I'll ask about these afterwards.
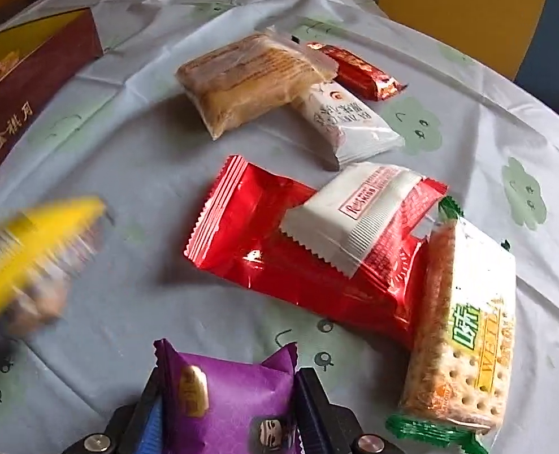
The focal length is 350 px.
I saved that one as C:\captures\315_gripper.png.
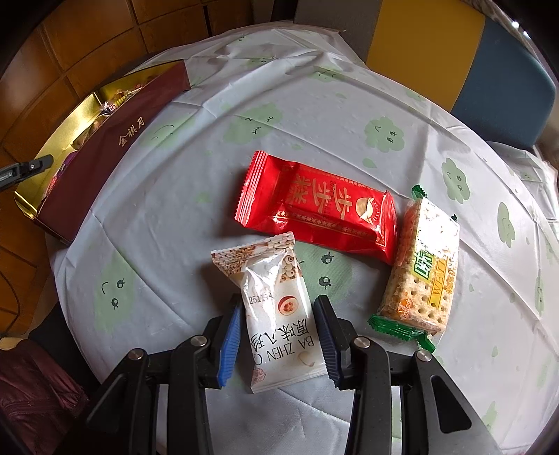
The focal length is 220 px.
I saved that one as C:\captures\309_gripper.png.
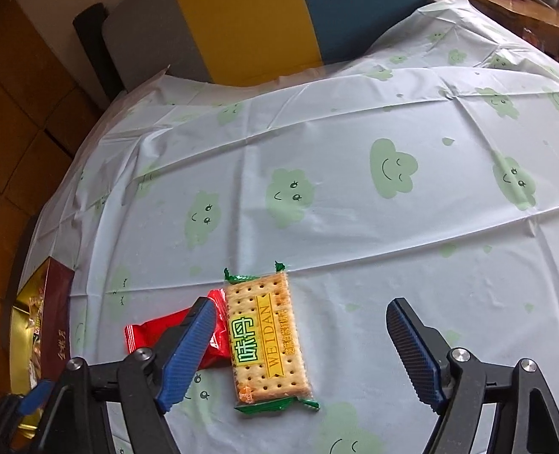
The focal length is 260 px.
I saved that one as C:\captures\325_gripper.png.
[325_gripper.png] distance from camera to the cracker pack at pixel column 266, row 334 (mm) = 163
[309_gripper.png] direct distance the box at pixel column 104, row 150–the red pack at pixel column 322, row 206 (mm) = 215
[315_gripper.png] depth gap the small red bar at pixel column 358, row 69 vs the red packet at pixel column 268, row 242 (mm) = 80
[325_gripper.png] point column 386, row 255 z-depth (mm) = 181
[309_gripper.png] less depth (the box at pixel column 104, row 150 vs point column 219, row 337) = point column 219, row 337
